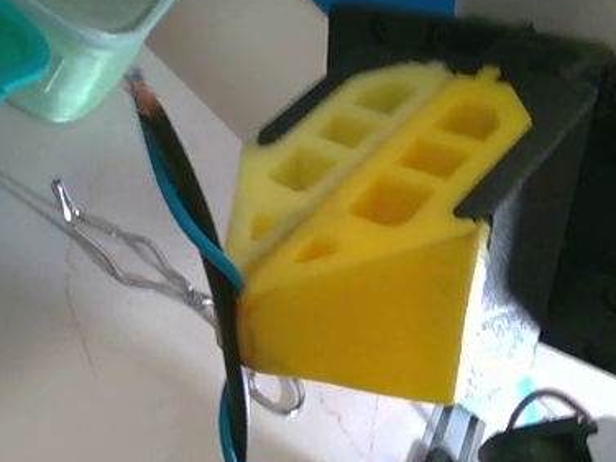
How do the point at <58, 214> and the point at <281, 303> compare, which is closer to the camera?
A: the point at <58, 214>
B: the point at <281, 303>
Answer: B
Determine whether the point at <127, 456> is positioned farther from the camera than the point at <207, 410>.
A: Yes
B: No
Answer: B
Please tell me the depth of the point at <92, 71> as seen from the camera.
A: 48 cm
B: 77 cm
Answer: A
Tell me the depth offset from the point at <495, 378> to the point at <166, 278>.
A: 69 cm
B: 35 cm
Answer: B
